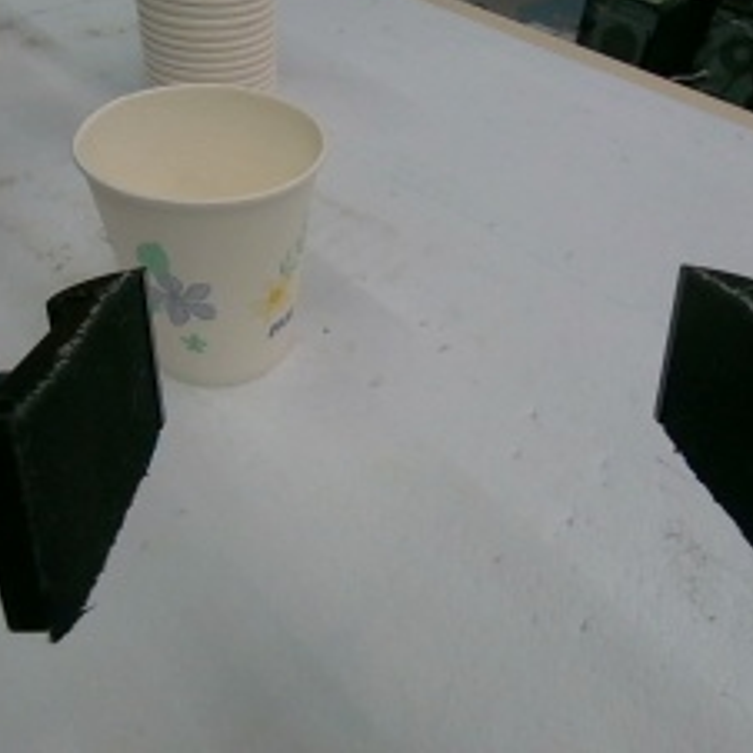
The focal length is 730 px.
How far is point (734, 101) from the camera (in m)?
1.55
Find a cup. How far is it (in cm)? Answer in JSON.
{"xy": [198, 154], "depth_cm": 24.8}
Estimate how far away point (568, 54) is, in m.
0.48
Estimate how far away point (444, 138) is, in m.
0.39
